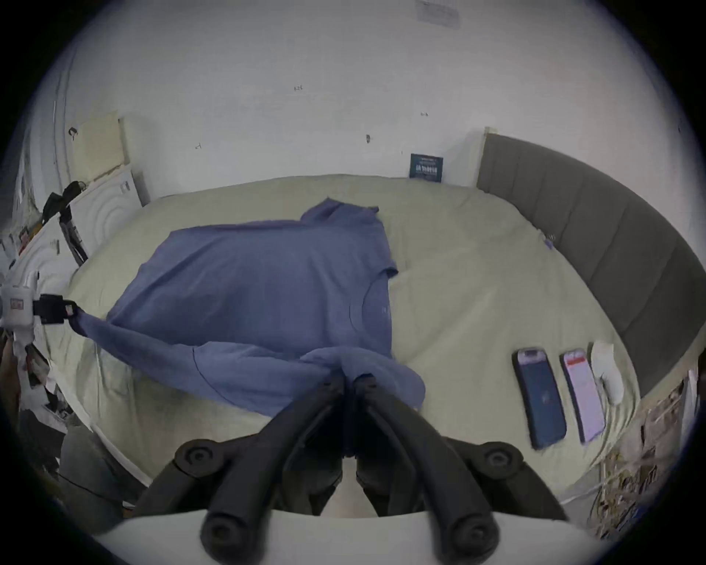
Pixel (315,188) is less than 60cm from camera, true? nope
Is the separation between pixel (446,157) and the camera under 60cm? nope
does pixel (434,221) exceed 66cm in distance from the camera nope
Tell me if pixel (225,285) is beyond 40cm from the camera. nope
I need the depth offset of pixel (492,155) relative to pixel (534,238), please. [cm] By about 26.3cm.
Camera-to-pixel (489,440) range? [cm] About 16.3cm.
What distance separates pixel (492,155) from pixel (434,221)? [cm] Around 63.3cm.
